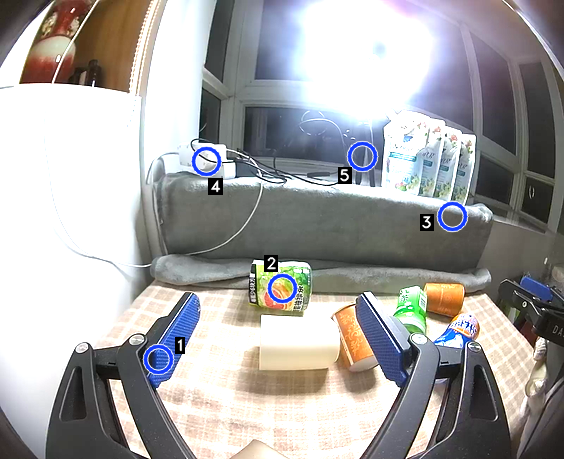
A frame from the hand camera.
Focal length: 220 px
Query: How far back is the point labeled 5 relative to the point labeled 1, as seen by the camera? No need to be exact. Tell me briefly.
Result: Approximately 15 inches.
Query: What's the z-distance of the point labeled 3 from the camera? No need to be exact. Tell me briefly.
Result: It's roughly 15 inches from the lens.
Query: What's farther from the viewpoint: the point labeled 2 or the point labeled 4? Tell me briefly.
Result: I'd go with the point labeled 4.
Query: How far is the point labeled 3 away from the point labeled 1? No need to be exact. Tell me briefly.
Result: About 22 inches, straight-line.
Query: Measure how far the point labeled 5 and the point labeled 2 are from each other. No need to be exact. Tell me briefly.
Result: Roughly 13 inches.
